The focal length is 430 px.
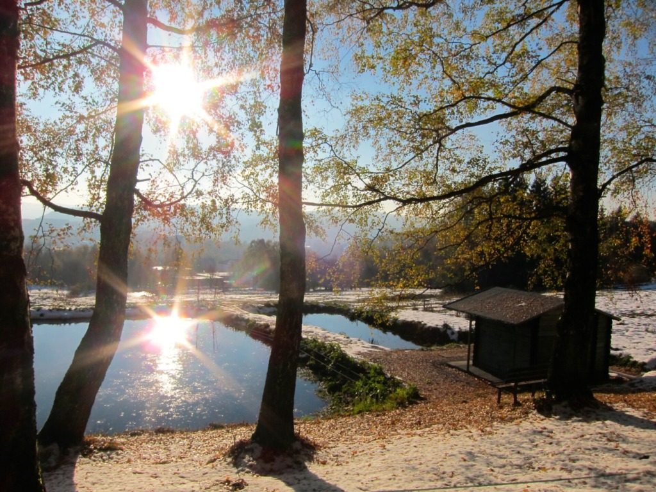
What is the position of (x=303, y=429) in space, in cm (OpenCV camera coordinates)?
(-51, 390, 923)

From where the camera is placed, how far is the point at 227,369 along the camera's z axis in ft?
63.7

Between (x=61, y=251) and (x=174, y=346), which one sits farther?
(x=174, y=346)

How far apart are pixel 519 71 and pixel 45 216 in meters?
9.70

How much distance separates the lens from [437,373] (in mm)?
15414

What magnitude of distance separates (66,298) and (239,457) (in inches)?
2156

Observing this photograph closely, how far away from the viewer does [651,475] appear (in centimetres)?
471

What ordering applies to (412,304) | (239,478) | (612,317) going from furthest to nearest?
(612,317) > (412,304) > (239,478)

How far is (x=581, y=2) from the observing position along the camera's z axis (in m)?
7.85

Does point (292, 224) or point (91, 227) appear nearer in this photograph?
point (292, 224)

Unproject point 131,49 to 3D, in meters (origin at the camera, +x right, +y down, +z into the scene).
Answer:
(-3.29, -3.29, 7.25)

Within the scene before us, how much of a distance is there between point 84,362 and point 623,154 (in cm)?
1191

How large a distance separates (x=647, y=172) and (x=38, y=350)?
28025 mm

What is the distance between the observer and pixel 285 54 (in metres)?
6.75

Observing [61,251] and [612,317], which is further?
[612,317]

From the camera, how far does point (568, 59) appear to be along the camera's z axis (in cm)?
1030

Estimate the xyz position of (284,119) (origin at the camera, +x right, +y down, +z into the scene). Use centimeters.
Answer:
(-68, -198, 679)

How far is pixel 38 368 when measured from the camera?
1989 centimetres

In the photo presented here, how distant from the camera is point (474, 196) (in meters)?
8.95

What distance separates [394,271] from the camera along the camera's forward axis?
375 inches

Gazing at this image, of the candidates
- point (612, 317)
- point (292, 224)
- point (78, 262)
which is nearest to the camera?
point (292, 224)

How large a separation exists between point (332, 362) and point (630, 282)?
36.8ft

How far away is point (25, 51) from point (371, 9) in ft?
21.8
